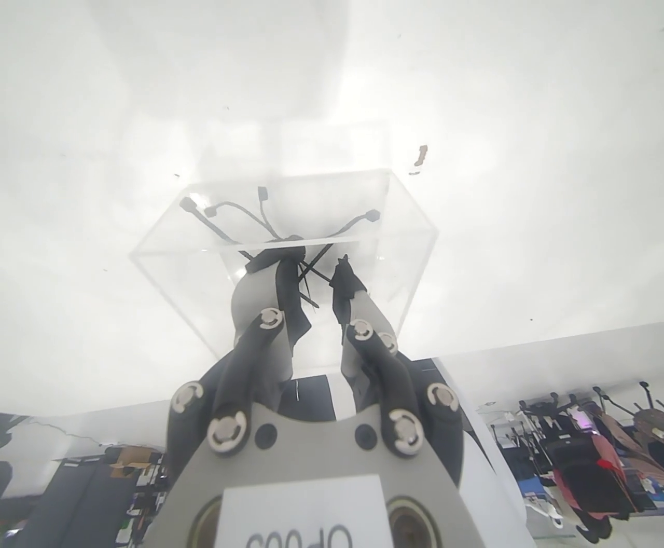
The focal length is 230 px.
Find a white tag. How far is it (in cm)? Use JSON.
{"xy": [337, 512], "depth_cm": 4.8}
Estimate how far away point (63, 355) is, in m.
0.193
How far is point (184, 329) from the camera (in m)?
0.178
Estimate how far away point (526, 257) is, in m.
0.143
